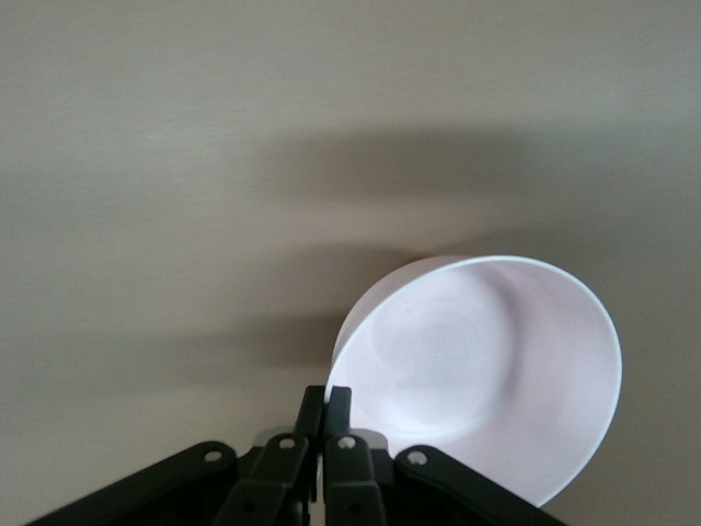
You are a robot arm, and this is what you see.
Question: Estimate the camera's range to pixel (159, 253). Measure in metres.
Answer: 0.203 m

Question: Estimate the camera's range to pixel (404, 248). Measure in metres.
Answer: 0.207 m

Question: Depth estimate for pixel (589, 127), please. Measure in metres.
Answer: 0.196 m

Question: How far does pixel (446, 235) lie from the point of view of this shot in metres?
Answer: 0.206 m

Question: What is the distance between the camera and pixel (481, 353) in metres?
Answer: 0.197 m

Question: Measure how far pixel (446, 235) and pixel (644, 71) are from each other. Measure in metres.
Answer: 0.115 m

